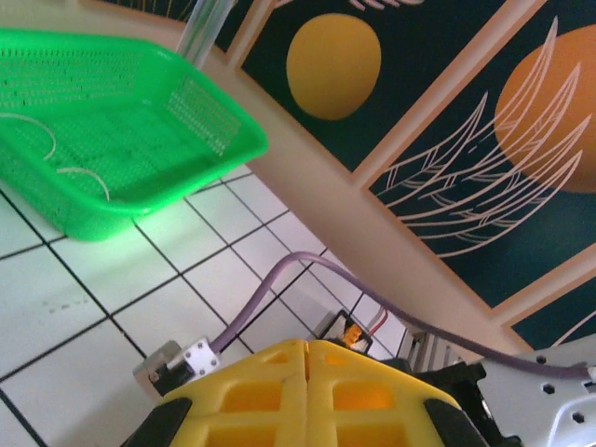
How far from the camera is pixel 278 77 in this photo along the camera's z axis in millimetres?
703

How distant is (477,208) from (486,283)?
0.137 meters

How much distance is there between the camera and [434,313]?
0.699 metres

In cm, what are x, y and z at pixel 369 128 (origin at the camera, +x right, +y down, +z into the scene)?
(13.0, -17.3, 65.7)

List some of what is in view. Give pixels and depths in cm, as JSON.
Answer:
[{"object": "green basket", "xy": [84, 173], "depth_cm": 45.0}]

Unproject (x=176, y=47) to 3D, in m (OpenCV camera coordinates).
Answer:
(-0.238, -0.355, 0.726)

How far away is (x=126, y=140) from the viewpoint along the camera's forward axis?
0.538 meters

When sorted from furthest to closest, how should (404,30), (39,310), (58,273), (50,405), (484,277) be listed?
1. (484,277)
2. (404,30)
3. (58,273)
4. (39,310)
5. (50,405)

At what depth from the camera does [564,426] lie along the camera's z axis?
209 mm

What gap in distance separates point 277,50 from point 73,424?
2.115ft

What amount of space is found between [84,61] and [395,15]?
46.9cm

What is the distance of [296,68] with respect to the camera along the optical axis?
0.683 metres

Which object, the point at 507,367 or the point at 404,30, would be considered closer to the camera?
the point at 507,367

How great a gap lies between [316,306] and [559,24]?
0.520 meters

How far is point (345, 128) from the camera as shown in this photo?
2.214 ft

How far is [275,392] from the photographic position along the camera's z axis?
0.070m

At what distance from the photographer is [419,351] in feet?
2.141

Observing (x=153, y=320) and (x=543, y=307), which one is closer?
(x=153, y=320)
